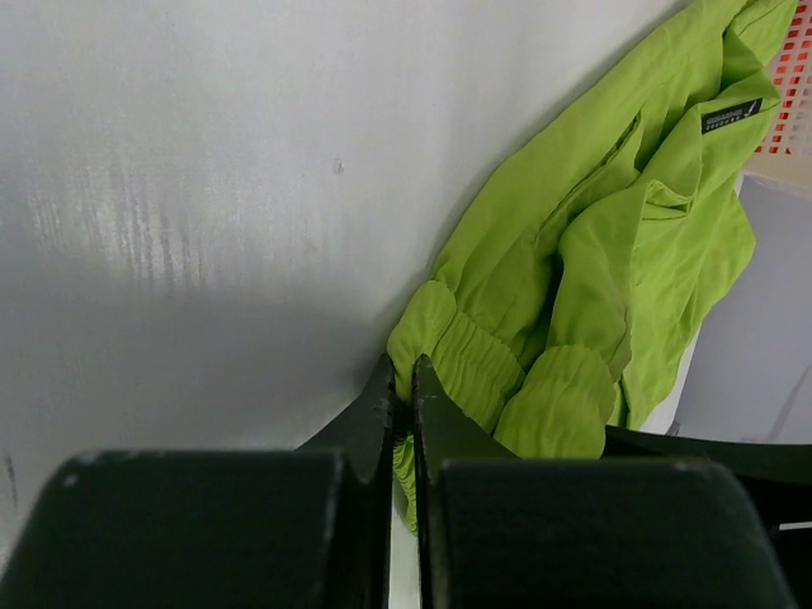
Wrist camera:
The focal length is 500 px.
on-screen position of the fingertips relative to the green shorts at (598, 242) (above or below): below
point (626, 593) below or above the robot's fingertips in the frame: below
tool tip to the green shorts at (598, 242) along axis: 5.6 cm
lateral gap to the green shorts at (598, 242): 7.7 cm to the right
